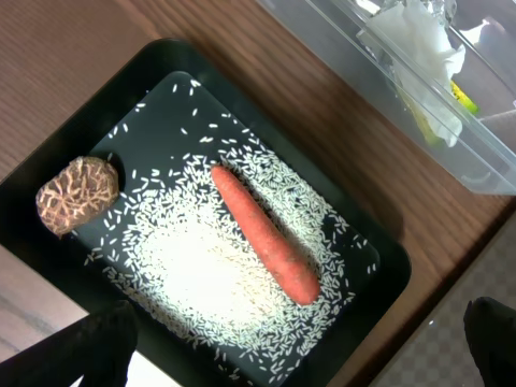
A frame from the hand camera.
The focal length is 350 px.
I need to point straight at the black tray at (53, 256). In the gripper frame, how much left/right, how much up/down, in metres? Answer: 0.190 metres left / 0.087 metres down.
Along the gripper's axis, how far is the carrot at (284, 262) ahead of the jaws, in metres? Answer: About 0.154 metres.
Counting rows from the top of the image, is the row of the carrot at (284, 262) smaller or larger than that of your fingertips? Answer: Smaller.
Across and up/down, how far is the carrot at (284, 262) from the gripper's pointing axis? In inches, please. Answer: 0.5 inches left / 3.9 inches down.
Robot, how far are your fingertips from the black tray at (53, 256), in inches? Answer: About 10.0 inches.
